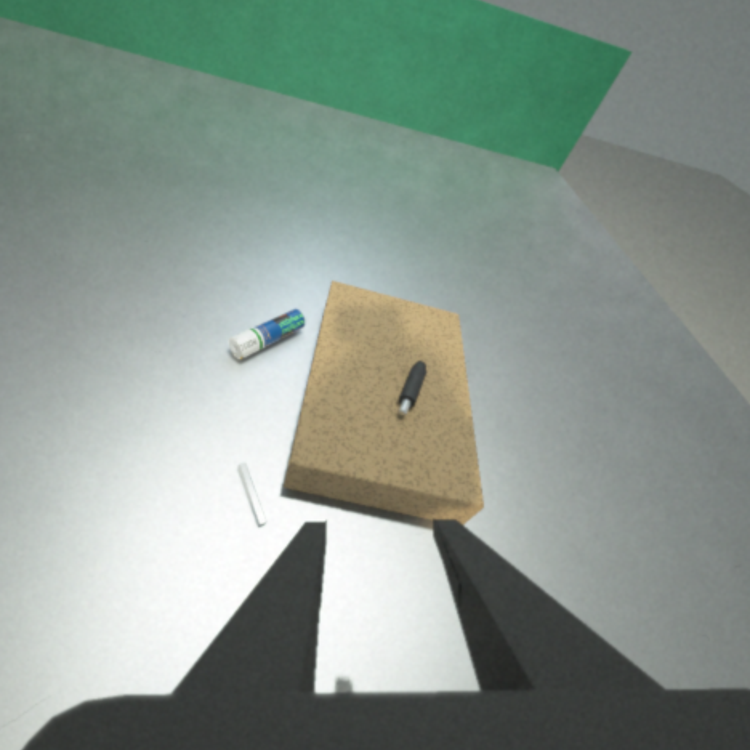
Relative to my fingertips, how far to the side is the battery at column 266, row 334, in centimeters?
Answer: 7.5 cm left
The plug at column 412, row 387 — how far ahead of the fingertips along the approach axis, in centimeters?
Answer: approx. 14.7 cm
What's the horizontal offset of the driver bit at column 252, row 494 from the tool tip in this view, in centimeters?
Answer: 6.8 cm left
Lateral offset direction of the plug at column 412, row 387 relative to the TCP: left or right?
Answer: right
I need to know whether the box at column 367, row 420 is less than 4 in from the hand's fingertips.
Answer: nope
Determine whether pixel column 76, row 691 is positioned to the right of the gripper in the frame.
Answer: nope
